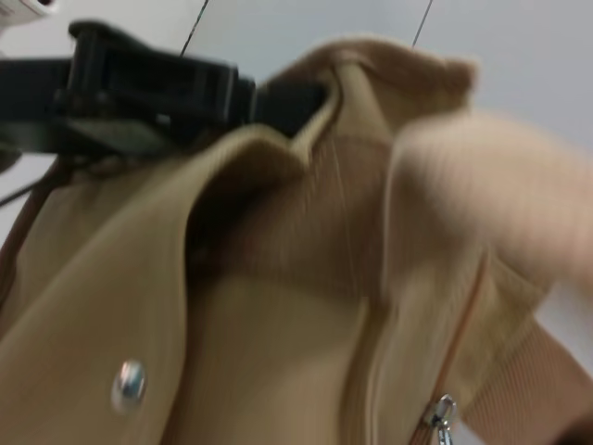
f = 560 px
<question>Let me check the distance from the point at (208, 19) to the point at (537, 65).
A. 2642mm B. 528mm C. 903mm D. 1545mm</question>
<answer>B.</answer>
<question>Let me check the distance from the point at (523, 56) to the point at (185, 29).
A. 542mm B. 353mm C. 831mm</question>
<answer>A.</answer>
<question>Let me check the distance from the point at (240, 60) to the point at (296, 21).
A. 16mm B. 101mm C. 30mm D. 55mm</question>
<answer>B.</answer>
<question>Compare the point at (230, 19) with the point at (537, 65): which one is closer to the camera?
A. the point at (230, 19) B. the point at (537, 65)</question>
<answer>B.</answer>
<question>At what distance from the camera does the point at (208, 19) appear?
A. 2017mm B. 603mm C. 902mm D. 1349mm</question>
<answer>C.</answer>
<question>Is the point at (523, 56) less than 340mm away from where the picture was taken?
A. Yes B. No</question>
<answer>B.</answer>
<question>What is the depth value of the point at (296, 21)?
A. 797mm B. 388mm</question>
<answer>A.</answer>
